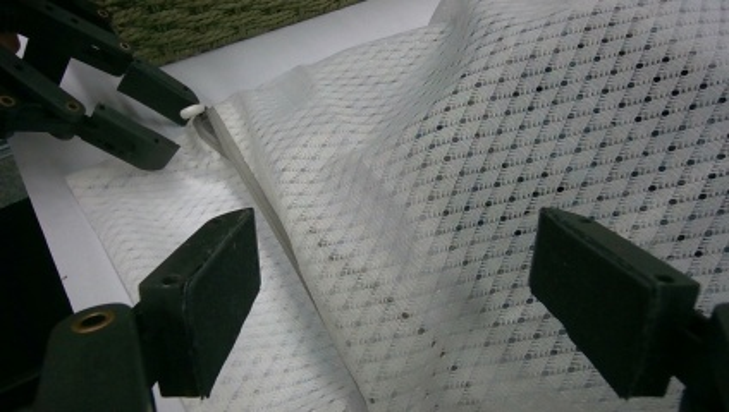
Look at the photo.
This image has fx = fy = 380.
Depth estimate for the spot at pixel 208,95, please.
about 255 millimetres
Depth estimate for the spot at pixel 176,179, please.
about 204 millimetres
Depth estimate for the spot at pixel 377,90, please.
about 185 millimetres
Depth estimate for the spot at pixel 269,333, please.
about 159 millimetres
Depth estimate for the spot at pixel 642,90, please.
about 126 millimetres
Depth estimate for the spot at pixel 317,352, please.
about 155 millimetres
